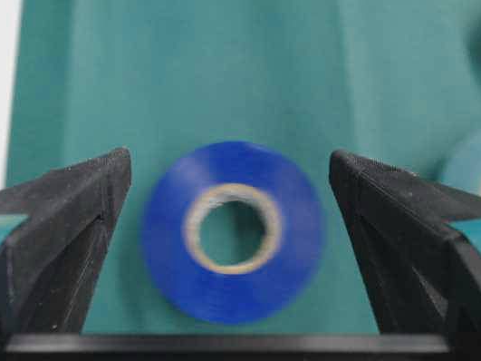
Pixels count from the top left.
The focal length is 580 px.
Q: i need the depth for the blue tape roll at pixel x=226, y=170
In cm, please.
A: Around 24.5 centimetres.
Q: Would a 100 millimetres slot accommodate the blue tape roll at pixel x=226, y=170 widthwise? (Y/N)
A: Y.
